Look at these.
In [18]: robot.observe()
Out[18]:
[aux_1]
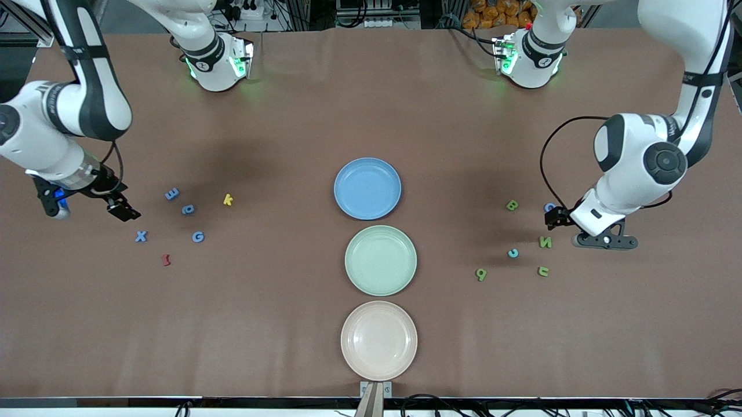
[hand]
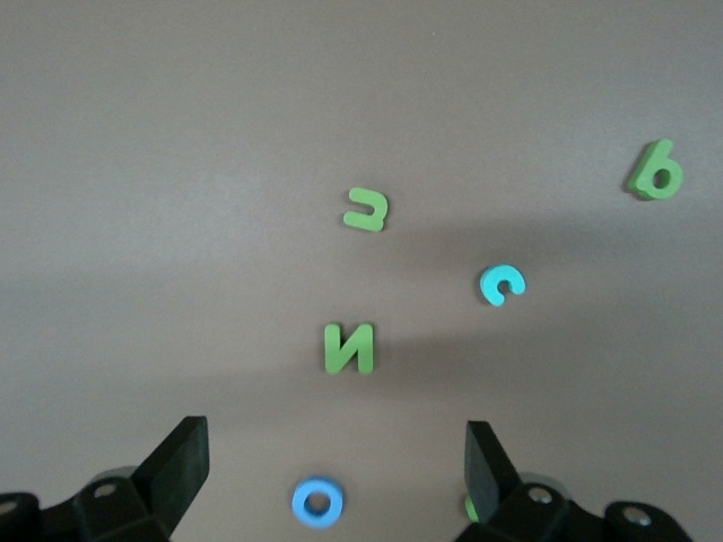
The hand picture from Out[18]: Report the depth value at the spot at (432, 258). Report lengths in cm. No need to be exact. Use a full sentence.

The z-distance from the camera to the spot at (432, 258) is 27 centimetres.

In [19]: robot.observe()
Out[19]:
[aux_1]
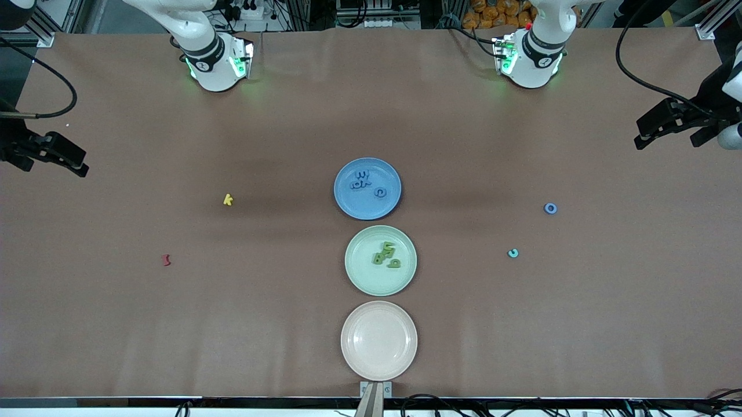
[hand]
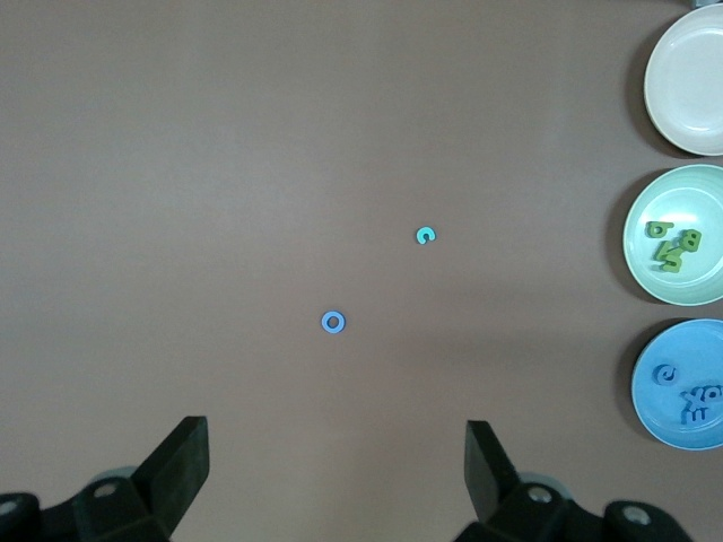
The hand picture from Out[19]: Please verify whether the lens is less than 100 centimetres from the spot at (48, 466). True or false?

true

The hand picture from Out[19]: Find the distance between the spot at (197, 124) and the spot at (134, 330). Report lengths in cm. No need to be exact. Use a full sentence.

As the crow flies, the spot at (197, 124) to the spot at (134, 330) is 32 centimetres.

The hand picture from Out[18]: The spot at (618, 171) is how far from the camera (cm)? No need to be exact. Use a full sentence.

The estimated depth of the spot at (618, 171) from the camera is 27 centimetres.

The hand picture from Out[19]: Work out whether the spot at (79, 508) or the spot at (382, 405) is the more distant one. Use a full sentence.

Depth comparison of the spot at (79, 508) and the spot at (382, 405): the farther is the spot at (382, 405).

